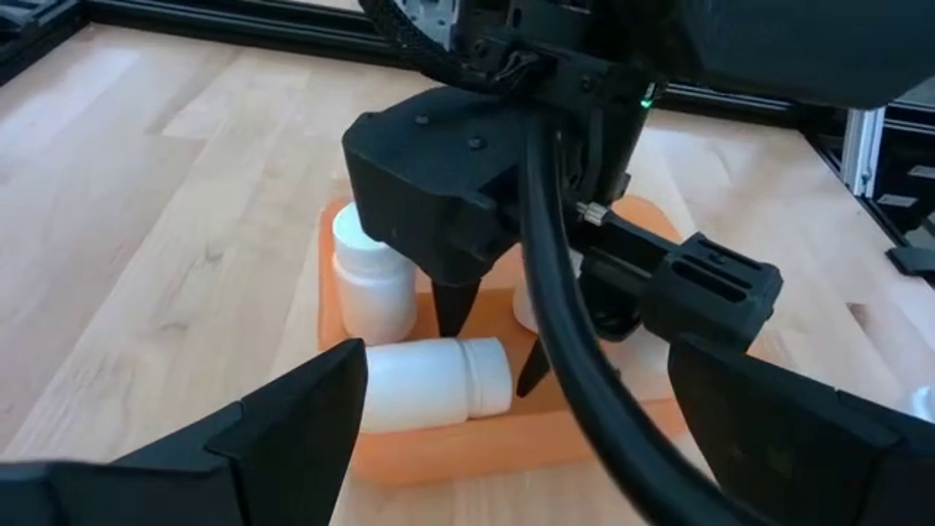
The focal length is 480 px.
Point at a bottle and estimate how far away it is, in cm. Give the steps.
Pixel: (440, 380)
Opposite edges: (430, 341), (438, 425)
Size in the image = √((438 - 430)² + (425 - 341)²) = 84 px
Physical size ≈ 3.7 cm
Depth = focal length · physical size / size in the image = 480 · 3.7 / 84 = 21.1 cm
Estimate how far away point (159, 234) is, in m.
0.28
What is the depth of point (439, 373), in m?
0.21
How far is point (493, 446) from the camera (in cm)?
21.8
